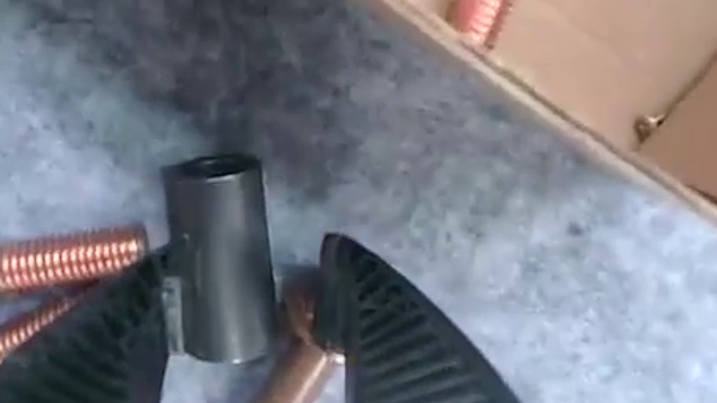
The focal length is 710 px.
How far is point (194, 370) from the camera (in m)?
0.14
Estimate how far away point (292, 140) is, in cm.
13.1
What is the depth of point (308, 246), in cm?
13.5
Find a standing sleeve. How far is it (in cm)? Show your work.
Pixel: (216, 219)
Endpoints: (205, 157), (227, 362)
Span in pixels = √((227 - 205)² + (362 - 157)²) = 206 px
Physical span ≈ 3.3 cm
Depth = focal length · physical span / span in pixels = 710 · 3.3 / 206 = 11.4 cm
